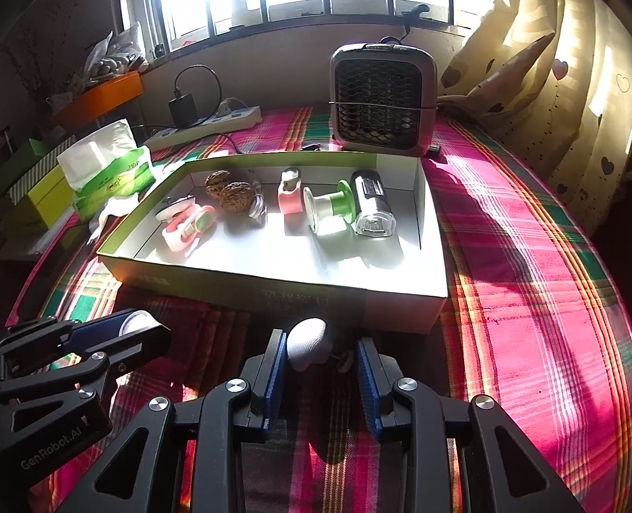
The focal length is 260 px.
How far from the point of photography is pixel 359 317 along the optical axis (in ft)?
0.416

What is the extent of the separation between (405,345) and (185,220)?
0.193 metres

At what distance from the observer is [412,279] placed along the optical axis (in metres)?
0.154

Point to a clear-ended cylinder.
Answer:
(373, 208)

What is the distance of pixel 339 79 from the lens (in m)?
0.231

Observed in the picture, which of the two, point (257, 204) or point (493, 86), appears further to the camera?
point (493, 86)

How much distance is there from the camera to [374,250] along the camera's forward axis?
0.571ft

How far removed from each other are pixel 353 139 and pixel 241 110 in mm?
291

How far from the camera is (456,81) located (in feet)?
1.240

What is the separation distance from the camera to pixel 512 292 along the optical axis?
0.139 metres

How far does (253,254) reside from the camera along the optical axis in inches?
7.19

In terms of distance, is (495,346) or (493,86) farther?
(493,86)

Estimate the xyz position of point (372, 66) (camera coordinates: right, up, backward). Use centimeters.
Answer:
(5.5, 19.1, -20.6)

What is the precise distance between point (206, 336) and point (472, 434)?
5.61 inches

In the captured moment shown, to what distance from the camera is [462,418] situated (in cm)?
6.1

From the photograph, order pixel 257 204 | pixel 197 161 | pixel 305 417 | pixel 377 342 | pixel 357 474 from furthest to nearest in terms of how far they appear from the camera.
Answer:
pixel 197 161 > pixel 257 204 > pixel 377 342 > pixel 305 417 > pixel 357 474

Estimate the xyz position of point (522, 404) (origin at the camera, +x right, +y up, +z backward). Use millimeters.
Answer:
(111, -77, -89)

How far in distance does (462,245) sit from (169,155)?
46.3cm
